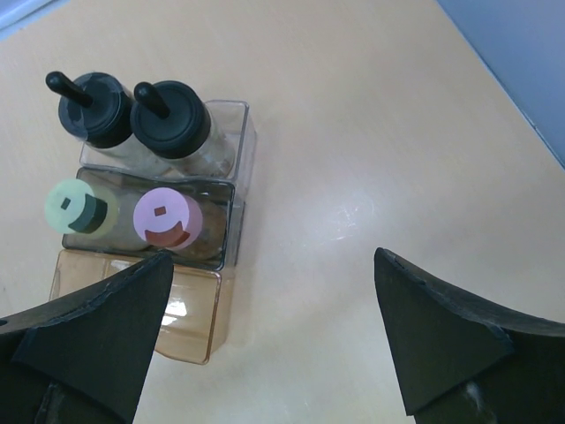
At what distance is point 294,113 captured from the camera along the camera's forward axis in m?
0.392

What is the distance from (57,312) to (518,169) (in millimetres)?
409

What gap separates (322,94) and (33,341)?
373 millimetres

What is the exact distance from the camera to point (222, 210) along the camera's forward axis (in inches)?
12.52

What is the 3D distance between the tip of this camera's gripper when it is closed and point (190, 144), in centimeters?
17.4

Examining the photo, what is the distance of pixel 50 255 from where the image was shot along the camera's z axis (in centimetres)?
39.5

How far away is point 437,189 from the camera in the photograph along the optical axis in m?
0.362

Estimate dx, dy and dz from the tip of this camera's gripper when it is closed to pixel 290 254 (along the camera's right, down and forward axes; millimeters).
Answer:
(12, 23, 218)

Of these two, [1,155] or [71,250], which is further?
[1,155]

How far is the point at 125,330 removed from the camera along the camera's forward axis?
10.7cm

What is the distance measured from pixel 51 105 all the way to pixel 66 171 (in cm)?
9.1

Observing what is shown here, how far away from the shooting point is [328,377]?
343 millimetres

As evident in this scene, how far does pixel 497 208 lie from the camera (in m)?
0.352

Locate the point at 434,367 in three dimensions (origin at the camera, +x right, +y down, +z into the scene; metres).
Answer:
(0.039, 0.039, 0.089)

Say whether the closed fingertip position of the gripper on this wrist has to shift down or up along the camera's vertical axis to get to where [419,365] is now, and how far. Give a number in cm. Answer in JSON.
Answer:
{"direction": "down", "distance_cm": 2.4}

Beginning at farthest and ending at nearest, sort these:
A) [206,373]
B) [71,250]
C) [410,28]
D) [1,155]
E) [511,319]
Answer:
[1,155], [410,28], [206,373], [71,250], [511,319]

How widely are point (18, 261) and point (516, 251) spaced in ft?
1.773

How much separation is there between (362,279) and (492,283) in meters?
0.127

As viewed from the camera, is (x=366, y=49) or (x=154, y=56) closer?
(x=366, y=49)

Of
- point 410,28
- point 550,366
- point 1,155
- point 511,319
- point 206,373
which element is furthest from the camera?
point 1,155

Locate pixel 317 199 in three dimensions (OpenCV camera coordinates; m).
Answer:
(0.035, -0.016, 0.374)

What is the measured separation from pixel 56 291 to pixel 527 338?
36.7 centimetres

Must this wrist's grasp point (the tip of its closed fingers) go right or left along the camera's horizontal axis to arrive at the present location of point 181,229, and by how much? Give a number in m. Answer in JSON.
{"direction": "left", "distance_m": 0.074}

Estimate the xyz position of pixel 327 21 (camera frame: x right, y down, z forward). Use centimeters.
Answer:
(5.1, -22.6, 40.7)

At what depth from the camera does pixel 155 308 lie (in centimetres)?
13.1

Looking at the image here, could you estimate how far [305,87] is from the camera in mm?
396

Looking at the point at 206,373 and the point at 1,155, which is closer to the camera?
the point at 206,373
